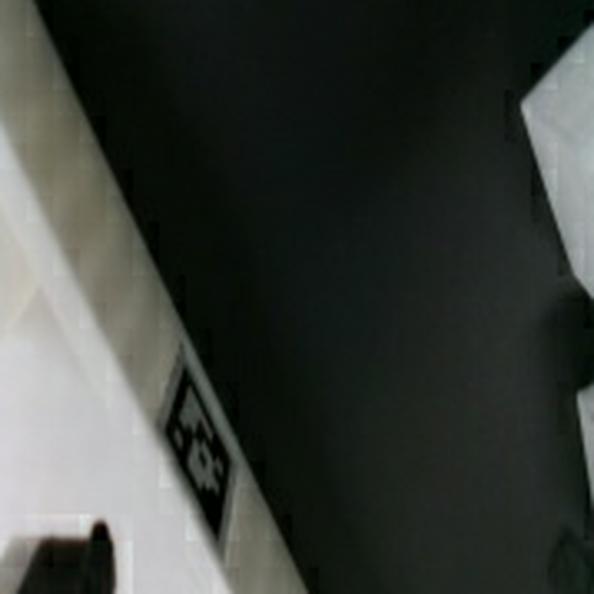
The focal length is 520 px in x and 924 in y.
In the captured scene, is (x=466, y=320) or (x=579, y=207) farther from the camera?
(x=466, y=320)

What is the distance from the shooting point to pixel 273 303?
0.140m

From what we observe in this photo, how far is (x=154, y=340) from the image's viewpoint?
5.00 inches

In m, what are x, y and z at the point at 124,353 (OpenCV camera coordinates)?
(-0.037, 0.007, 0.113)

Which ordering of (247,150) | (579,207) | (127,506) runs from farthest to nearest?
1. (127,506)
2. (247,150)
3. (579,207)

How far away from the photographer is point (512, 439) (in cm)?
14.7

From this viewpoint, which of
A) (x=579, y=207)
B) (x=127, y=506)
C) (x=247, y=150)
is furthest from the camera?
(x=127, y=506)

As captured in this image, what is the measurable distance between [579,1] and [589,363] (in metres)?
0.054

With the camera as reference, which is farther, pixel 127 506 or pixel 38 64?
pixel 127 506

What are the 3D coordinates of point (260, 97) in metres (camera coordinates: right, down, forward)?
(-0.009, -0.028, 0.129)

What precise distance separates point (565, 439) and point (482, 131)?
2.22 inches

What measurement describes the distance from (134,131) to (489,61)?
87mm

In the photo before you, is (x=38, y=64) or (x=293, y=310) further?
(x=293, y=310)

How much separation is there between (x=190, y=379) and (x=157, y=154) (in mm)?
34

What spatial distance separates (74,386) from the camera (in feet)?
0.476

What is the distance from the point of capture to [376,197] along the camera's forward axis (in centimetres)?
13.4

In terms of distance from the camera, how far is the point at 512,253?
136 millimetres

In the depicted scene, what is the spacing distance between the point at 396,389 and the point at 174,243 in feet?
0.210

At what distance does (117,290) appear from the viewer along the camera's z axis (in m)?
0.119

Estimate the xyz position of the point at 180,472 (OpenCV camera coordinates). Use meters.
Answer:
(-0.026, 0.022, 0.119)

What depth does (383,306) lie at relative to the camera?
0.139 metres

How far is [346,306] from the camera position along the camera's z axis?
14.0 centimetres
